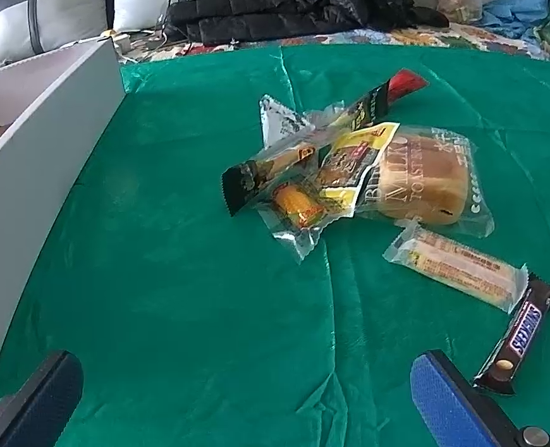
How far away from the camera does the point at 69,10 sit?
1214mm

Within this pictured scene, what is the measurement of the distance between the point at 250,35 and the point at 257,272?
931 millimetres

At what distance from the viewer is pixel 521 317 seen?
203mm

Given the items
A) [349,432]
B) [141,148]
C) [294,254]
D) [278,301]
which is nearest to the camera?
[349,432]

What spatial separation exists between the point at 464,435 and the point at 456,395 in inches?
0.44

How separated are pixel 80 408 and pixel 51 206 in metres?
0.215

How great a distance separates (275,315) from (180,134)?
29.5 centimetres

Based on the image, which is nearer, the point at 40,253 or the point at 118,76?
the point at 40,253

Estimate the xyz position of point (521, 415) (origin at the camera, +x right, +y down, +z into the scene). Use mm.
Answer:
(143, 106, 170)

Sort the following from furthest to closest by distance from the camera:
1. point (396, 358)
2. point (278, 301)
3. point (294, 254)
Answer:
point (294, 254) → point (278, 301) → point (396, 358)

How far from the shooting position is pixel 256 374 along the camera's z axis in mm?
210

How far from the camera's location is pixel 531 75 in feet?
1.956

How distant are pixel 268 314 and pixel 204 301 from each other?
4.5 centimetres

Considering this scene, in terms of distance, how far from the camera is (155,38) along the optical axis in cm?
111.4

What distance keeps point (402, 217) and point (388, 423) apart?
15.6cm

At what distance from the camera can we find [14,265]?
0.259 meters

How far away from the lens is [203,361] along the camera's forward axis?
21.8 cm

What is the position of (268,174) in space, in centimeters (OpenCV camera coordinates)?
(-0.5, -4.1, 32.4)

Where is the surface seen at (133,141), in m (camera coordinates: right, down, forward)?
(-0.172, -0.101, 0.449)

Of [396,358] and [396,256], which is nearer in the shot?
[396,358]

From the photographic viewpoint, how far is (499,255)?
0.866 feet

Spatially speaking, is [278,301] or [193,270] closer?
[278,301]

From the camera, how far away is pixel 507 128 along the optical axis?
0.424m
